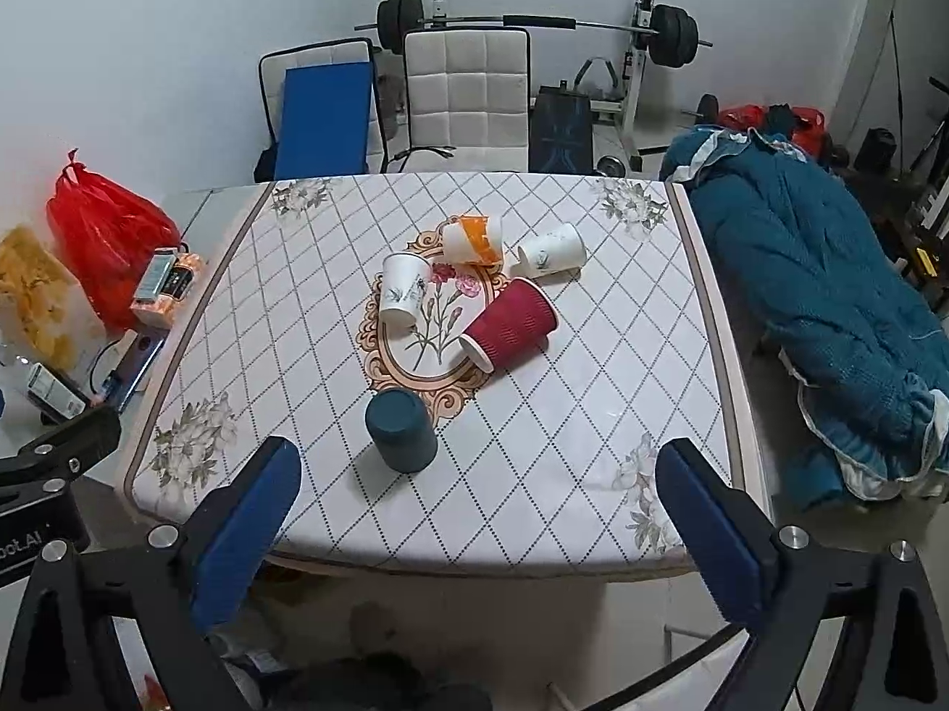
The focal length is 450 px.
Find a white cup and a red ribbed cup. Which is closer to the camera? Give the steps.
White cup: pixel (402, 287), depth ≈ 59.1 cm
Red ribbed cup: pixel (511, 332), depth ≈ 53.7 cm
Comparison: 53.7 < 59.1
Closer to the camera: red ribbed cup
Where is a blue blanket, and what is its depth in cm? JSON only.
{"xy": [835, 302], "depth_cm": 98.6}
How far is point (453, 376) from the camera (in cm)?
57.2
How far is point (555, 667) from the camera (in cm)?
84.4
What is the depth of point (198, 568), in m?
0.062
